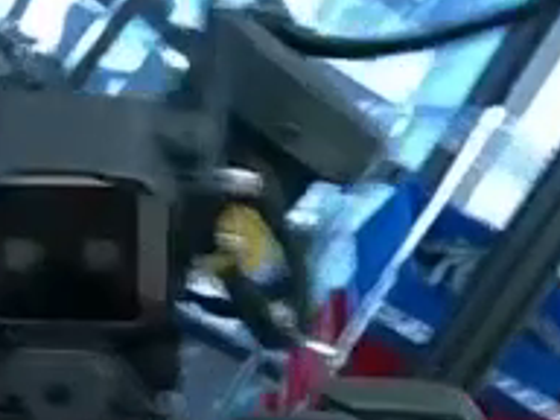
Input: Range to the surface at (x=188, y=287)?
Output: 26.3 cm
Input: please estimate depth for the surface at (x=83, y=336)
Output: 22.5 cm
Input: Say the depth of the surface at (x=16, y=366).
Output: 21.5 cm
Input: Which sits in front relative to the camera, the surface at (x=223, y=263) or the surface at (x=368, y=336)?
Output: the surface at (x=223, y=263)
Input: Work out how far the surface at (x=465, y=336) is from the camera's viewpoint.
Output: 62.4 cm
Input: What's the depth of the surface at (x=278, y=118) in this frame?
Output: 27.8 cm
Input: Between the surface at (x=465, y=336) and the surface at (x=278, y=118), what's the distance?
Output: 37.8 cm
